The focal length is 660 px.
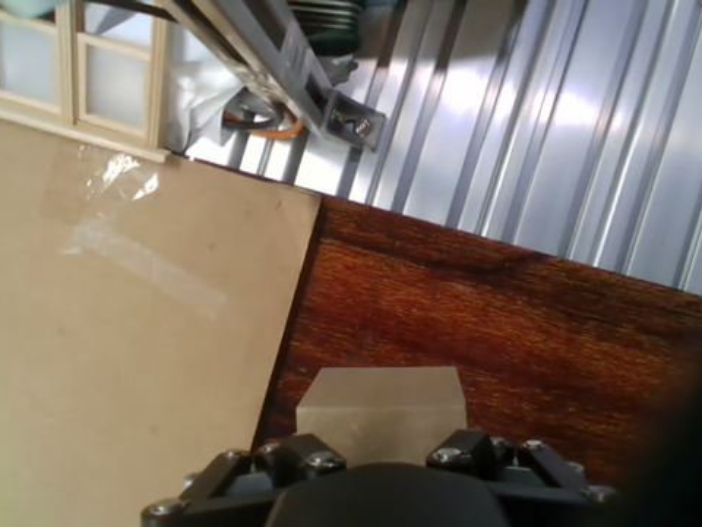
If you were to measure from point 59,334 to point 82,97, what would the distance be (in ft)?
0.535

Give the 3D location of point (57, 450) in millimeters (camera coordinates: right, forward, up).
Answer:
(-201, 474, -128)

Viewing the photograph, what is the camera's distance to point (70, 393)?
0.474 metres

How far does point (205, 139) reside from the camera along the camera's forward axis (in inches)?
18.54

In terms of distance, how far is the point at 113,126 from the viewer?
0.467 metres

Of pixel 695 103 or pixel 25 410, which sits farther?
pixel 25 410

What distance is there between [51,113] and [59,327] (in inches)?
5.80

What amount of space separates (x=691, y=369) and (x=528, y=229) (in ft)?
0.475

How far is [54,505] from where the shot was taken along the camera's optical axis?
474 mm

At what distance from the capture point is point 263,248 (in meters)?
0.463

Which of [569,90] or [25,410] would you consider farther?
[25,410]

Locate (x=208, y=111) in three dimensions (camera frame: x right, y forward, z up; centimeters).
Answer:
(-9.7, 46.1, 10.4)

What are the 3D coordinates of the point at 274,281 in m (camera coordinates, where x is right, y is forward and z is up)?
(-0.053, 0.462, -0.013)

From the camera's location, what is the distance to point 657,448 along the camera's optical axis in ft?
1.436

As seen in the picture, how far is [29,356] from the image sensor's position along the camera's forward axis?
1.566ft

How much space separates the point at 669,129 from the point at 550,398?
0.202 meters

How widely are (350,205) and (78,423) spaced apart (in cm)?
24.0

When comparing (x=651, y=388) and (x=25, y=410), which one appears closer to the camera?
(x=651, y=388)

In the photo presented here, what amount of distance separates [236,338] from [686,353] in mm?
308

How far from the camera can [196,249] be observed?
1.534 ft

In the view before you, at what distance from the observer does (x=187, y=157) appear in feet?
1.554
